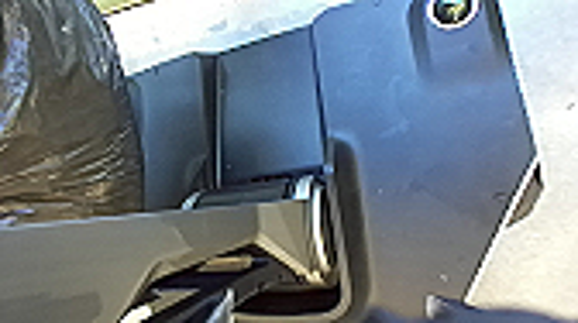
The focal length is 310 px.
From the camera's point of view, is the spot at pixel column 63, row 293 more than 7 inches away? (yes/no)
No.
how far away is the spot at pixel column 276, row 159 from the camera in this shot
18.8 inches.
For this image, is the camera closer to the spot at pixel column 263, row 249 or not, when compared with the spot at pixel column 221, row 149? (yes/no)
Yes.
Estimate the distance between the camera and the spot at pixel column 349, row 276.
14.5 inches.
